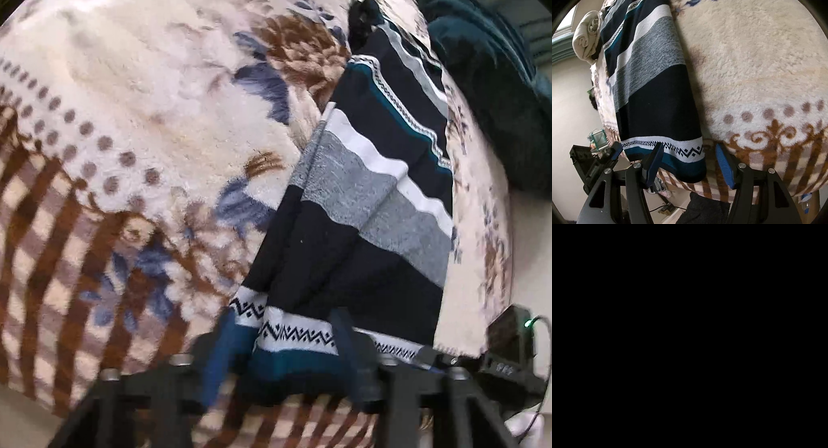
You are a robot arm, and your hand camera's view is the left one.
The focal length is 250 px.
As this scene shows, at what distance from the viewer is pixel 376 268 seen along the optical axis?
0.614ft

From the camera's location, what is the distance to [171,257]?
0.134 metres

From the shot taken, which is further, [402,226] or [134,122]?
[402,226]

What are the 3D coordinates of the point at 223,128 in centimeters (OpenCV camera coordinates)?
(-3.6, -6.7, 15.7)

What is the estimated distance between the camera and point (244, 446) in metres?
0.129

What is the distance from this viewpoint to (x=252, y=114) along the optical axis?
0.552 ft

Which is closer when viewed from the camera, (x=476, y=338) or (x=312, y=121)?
(x=312, y=121)

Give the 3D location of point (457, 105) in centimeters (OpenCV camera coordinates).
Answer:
(43.1, -30.1, 41.7)

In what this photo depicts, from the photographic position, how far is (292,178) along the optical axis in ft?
0.569

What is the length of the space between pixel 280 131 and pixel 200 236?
9.8 centimetres

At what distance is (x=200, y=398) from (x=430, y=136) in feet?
1.213

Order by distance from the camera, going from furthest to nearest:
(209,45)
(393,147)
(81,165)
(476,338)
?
(476,338)
(393,147)
(209,45)
(81,165)

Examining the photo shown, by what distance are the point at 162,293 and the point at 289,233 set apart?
0.090 meters

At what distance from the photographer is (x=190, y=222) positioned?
142 mm

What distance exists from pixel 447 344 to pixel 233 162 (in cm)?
37.1

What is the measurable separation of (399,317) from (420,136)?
0.226m

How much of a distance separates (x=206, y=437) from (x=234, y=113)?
23.8 centimetres

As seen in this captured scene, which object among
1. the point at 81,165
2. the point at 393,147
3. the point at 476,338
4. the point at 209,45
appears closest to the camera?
the point at 81,165

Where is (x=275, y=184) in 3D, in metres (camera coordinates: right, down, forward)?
(-0.001, -0.028, 0.169)

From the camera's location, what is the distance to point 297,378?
0.487ft

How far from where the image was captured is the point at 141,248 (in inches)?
4.99

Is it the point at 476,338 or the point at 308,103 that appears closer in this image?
the point at 308,103

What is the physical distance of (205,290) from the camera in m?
0.140
